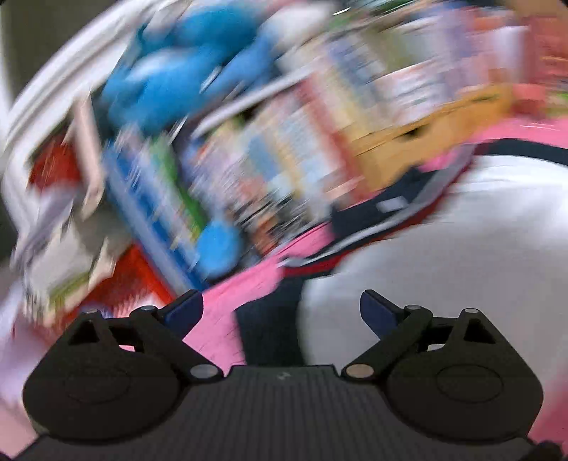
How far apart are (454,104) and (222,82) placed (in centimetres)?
44.6

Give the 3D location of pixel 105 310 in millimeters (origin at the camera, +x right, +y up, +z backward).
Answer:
(-309, -137, -370)

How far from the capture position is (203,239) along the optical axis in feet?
1.33

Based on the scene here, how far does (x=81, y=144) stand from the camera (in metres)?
0.31

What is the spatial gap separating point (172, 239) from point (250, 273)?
136mm

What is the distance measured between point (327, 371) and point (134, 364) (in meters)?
0.05

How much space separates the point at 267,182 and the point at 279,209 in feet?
0.16

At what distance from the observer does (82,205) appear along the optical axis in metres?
0.34

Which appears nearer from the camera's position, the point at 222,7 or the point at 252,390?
the point at 252,390

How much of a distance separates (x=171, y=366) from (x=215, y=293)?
0.37 m

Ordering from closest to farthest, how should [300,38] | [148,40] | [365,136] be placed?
1. [148,40]
2. [300,38]
3. [365,136]

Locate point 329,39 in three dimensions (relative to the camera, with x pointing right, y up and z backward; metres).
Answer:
(0.085, 0.358, -0.399)

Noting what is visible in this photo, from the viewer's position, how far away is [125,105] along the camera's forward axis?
31.8 cm

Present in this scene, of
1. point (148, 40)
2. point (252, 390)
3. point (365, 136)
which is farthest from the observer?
point (365, 136)

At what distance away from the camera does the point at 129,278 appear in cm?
36.7

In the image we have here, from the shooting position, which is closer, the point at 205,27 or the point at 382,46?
the point at 205,27

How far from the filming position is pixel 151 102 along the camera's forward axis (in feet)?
1.09

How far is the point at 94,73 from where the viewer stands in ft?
1.38

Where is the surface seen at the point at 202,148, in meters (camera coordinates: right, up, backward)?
(-0.127, 0.129, -0.388)

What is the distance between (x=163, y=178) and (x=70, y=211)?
0.551ft

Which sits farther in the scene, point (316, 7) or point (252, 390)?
point (316, 7)

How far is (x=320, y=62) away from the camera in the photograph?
0.41 metres

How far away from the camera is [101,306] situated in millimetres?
368
